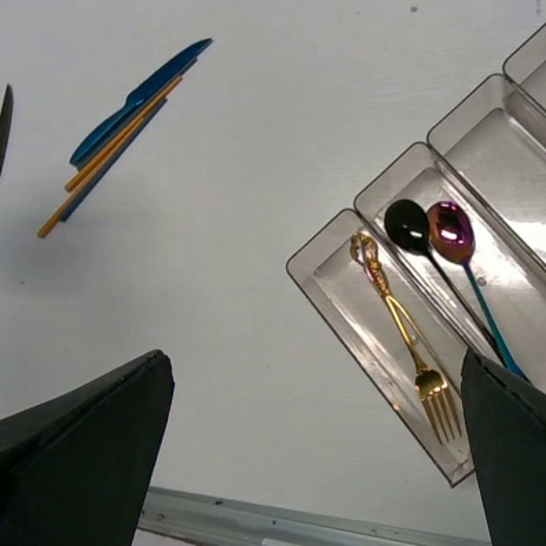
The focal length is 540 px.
Looking down from my wrist, is the iridescent spoon at (453, 239) off to my left? Return a boolean. false
Still short of the gold fork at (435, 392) after the jaws advance 0.4 m straight ahead? Return a boolean. false
Which way is the gold fork from the fingertips, left or right, and how far? Reply in plain English. Roughly 0.089 m to the right for the gold fork.
